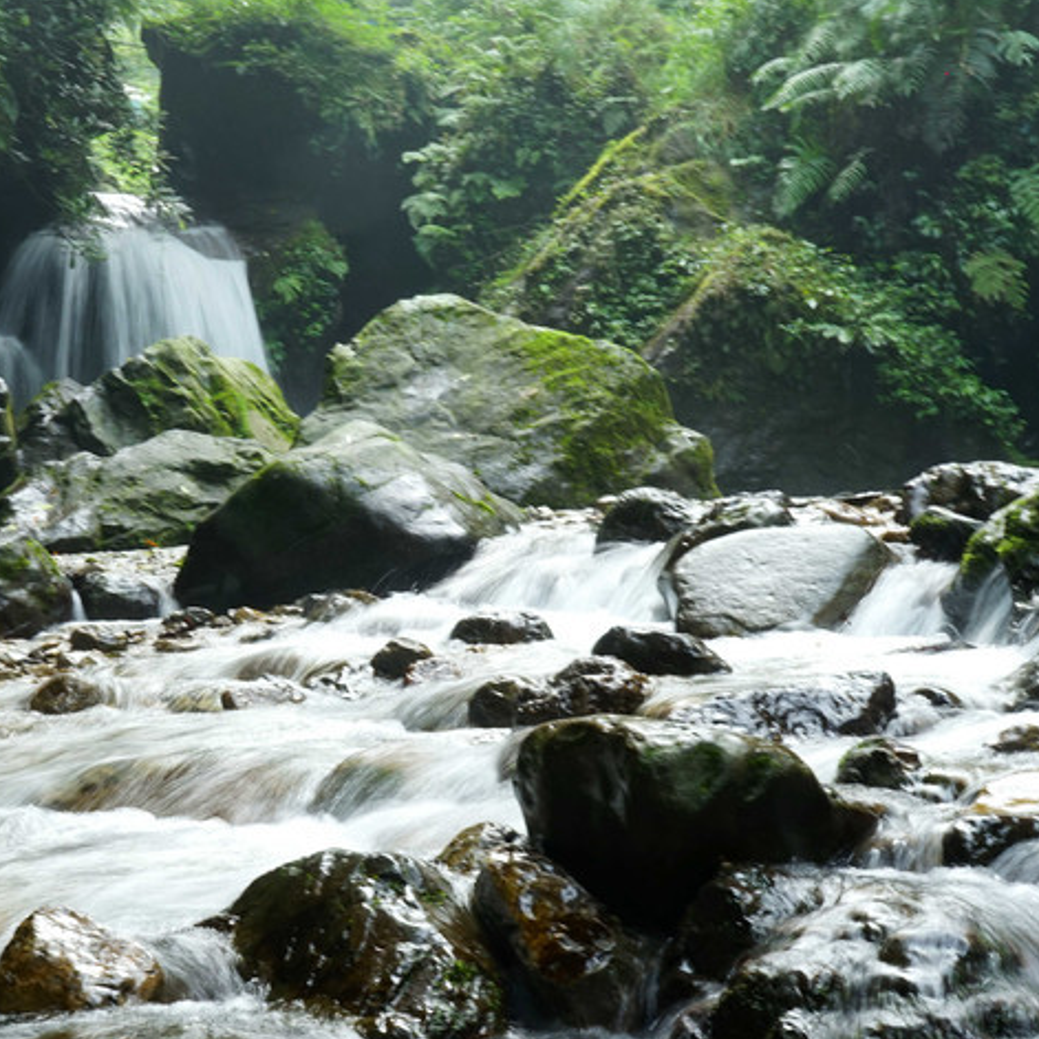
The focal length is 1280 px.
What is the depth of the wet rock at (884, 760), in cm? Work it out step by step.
Edge pixels: (841, 759), (921, 768)
True span: about 24.9 cm
Span in the image = sqrt((921 - 841)^2 + (768 - 759)^2) = 81 px
Distance from the camera = focal length * true span / span in the image = 1280 * 24.9 / 81 = 393.5 cm
